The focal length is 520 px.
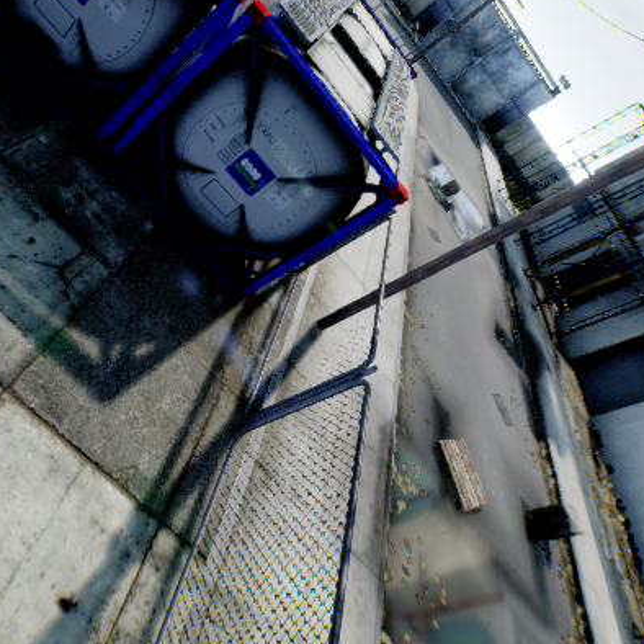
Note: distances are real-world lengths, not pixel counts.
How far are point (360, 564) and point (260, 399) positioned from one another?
264 centimetres

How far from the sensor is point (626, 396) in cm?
2326

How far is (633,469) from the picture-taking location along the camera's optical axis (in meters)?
20.7

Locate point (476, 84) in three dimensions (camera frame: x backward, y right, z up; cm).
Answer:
(-4062, 1214, 1898)

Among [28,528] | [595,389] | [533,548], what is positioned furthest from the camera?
[595,389]

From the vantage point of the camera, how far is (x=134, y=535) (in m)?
5.24

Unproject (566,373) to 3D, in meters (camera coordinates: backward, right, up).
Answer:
(-24.44, 10.48, -2.02)

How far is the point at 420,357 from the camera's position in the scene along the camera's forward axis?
13.1 m

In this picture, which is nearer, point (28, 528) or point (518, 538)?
point (28, 528)

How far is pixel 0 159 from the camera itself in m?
5.48

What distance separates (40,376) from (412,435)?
7.79 metres

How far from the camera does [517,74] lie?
3975 centimetres

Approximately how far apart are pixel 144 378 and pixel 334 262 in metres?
5.95

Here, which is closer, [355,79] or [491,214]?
[355,79]

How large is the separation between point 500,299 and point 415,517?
1412 centimetres

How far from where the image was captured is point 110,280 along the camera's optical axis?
612 centimetres

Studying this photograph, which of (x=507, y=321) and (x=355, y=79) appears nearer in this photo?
(x=355, y=79)

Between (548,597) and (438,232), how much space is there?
11297mm

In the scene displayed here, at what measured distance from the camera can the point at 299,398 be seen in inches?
247

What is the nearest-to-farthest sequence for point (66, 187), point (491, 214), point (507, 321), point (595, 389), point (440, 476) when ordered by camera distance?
1. point (66, 187)
2. point (440, 476)
3. point (507, 321)
4. point (595, 389)
5. point (491, 214)

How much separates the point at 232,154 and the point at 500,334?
15436 mm

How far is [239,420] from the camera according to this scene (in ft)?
23.0

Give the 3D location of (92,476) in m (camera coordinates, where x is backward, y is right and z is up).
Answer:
(-5.09, -2.23, -1.46)
